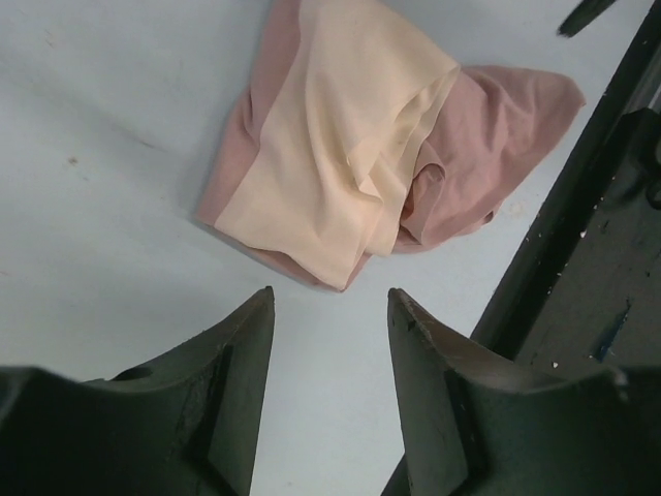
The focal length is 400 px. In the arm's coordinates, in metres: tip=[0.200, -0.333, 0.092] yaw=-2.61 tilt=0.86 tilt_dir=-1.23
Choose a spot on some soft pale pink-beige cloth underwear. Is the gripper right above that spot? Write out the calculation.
Soft pale pink-beige cloth underwear: pixel (364, 149)
Going straight down, the gripper lands at: (299, 277)
Error right in the image ~ 0.026 m
Error up in the image ~ 0.065 m
Image right, in the arm's axes = (cos(yaw), sin(yaw)) = (cos(-2.61), sin(-2.61)) = (-0.862, -0.507)
Image up, in the arm's axes = (-sin(yaw), cos(yaw)) = (0.507, -0.862)
Move = error right * image right + error up * image up = 0.026 * (-0.862, -0.507) + 0.065 * (0.507, -0.862) = (0.011, -0.069) m
Goal = tip + move = (0.200, -0.333) + (0.011, -0.069) = (0.211, -0.402) m
Distance to move = sqrt(0.011**2 + (-0.069)**2) = 0.070 m
Lined up (within 0.02 m)? 0.070 >= 0.02, so no
